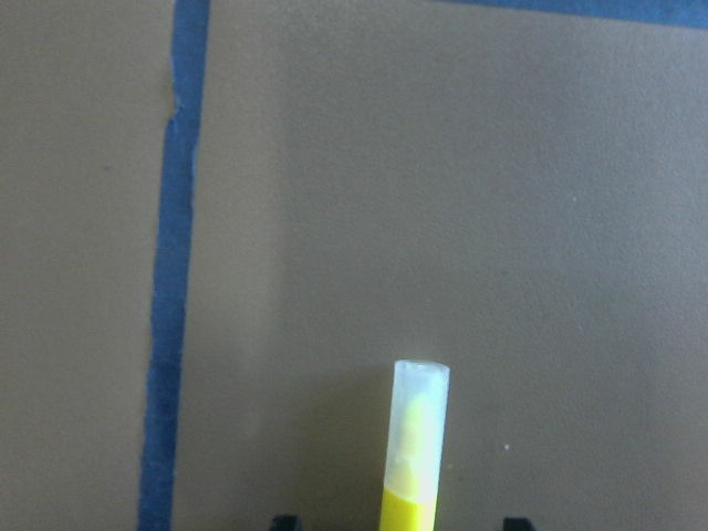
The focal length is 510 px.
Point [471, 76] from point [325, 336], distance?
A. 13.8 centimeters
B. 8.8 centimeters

B. 8.8 centimeters

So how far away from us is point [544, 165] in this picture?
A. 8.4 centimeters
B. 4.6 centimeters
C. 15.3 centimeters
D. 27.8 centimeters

C. 15.3 centimeters

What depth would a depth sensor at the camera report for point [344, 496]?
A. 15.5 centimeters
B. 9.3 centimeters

A. 15.5 centimeters

